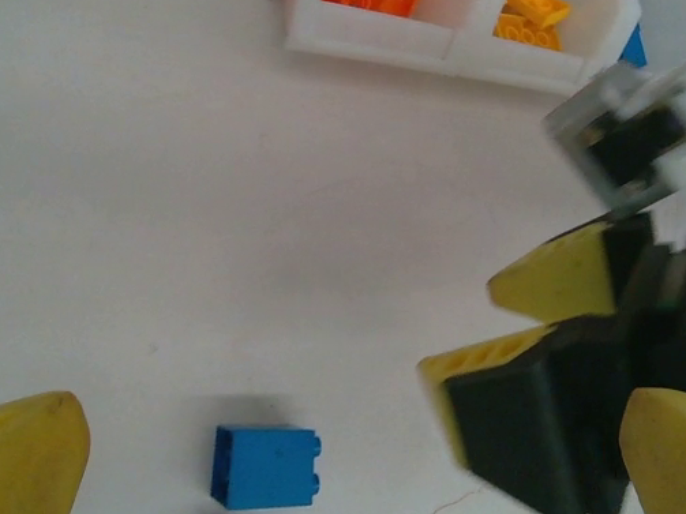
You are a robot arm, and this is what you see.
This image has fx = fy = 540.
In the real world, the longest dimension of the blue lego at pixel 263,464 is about 0.046 m.
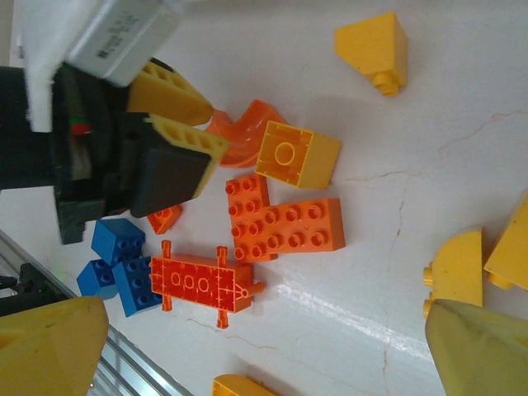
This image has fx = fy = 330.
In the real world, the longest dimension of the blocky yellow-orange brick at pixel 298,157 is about 0.047 m.
